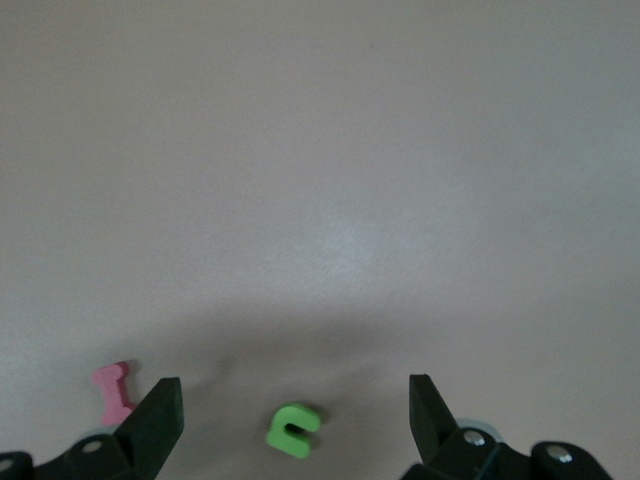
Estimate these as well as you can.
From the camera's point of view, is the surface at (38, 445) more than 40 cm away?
No.

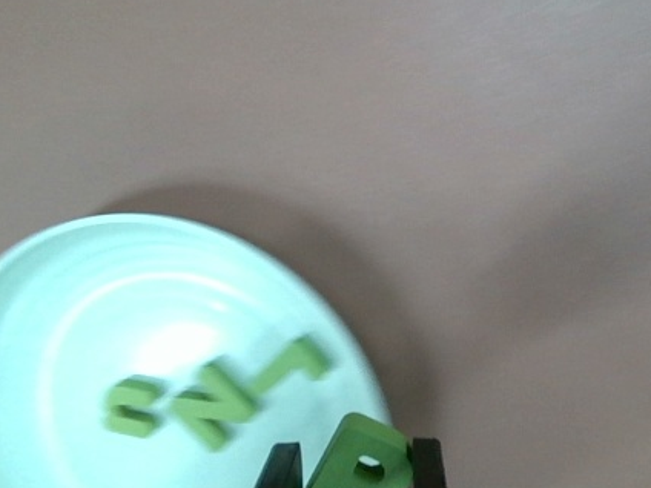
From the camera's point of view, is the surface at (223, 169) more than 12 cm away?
Yes.

